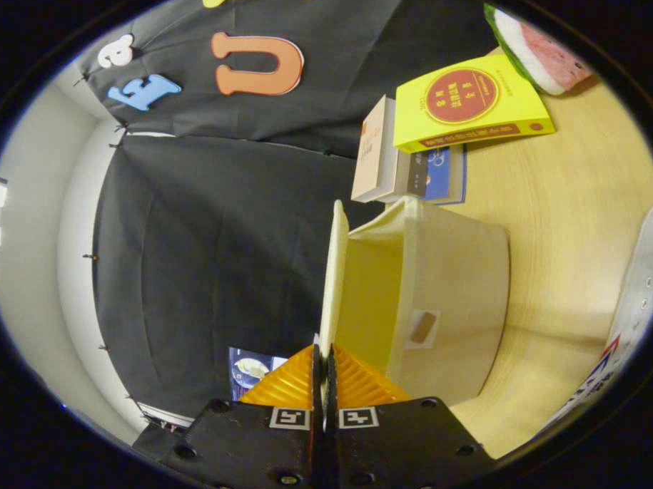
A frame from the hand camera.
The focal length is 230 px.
Check which of the cream storage box near [458, 297] and the point at [332, 90] is farther from the camera.
Answer: the point at [332, 90]
How far is the point at [213, 160] from me, looking through this camera? Don't use digits.
Answer: eighty-four centimetres
So which is further, the point at [480, 155] or the point at [223, 235]?
Answer: the point at [223, 235]
